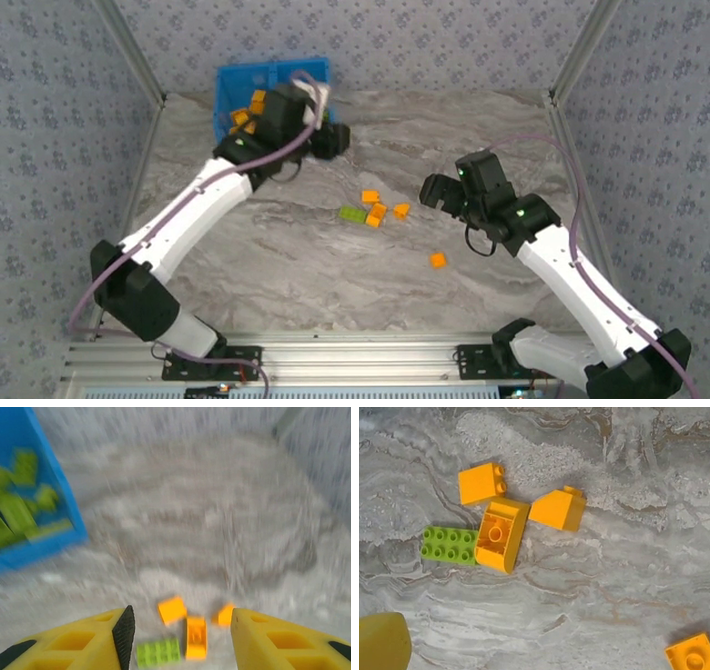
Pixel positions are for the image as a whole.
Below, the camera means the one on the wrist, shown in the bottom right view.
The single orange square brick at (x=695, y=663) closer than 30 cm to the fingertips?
Yep.
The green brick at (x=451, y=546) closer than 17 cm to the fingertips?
Nope.
